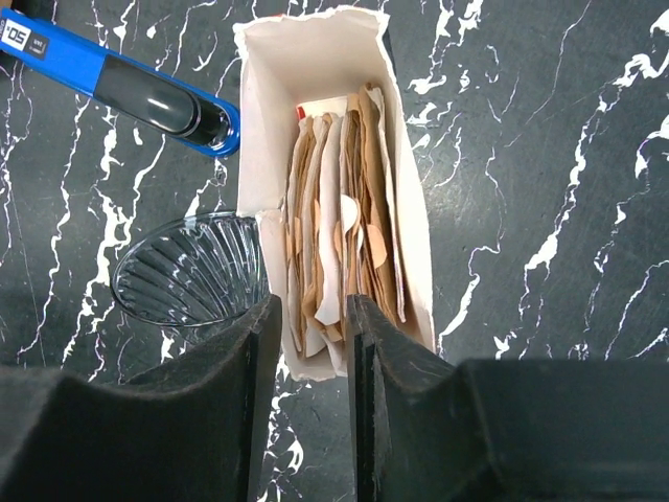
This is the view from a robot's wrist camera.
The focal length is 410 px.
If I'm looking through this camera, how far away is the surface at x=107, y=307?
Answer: Around 301 millimeters
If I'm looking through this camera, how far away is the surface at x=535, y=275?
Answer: Around 279 millimeters
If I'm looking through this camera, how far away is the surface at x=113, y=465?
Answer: Around 38 millimeters
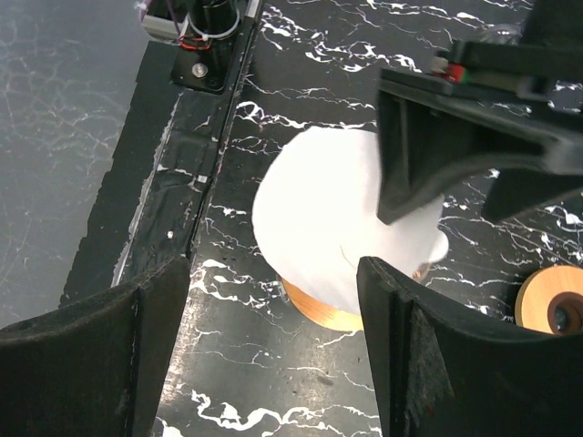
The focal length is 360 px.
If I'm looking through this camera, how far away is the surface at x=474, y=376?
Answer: Around 60 millimeters
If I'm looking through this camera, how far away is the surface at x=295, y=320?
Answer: Around 398 millimeters
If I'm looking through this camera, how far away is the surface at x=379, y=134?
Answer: Around 188 millimeters
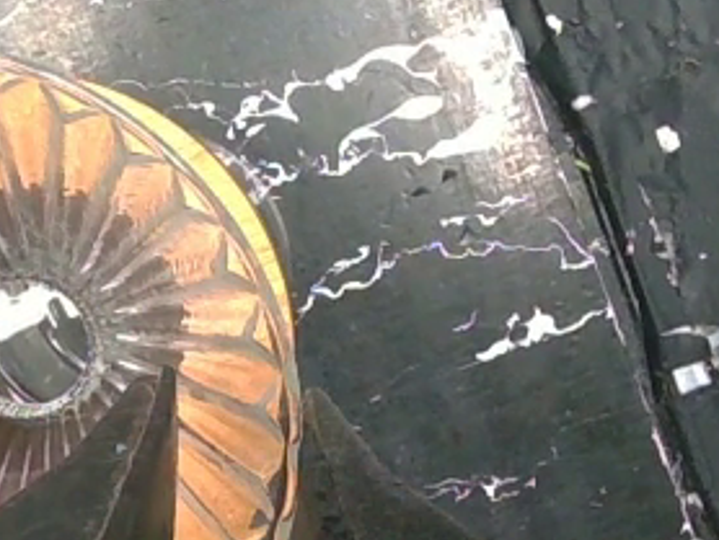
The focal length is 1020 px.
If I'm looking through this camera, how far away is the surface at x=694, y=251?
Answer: Around 332 millimeters
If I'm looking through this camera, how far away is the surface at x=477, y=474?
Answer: Around 332 millimeters
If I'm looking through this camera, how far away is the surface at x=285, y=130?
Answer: Around 320 millimeters
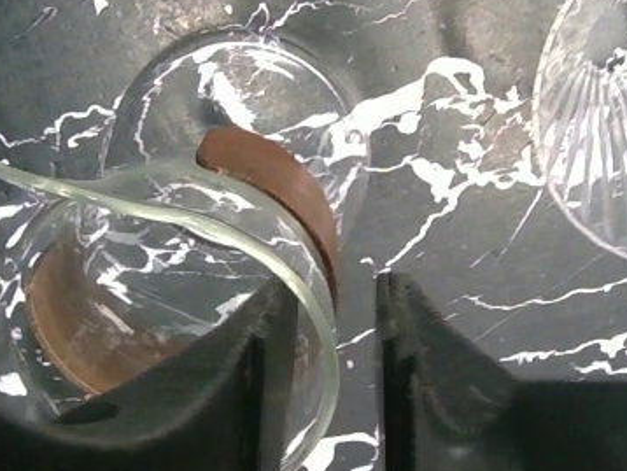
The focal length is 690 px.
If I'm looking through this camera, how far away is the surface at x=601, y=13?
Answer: Around 224 millimeters
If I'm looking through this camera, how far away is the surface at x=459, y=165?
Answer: Around 252 millimeters
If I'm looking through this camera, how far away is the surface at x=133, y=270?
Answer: Around 280 millimeters
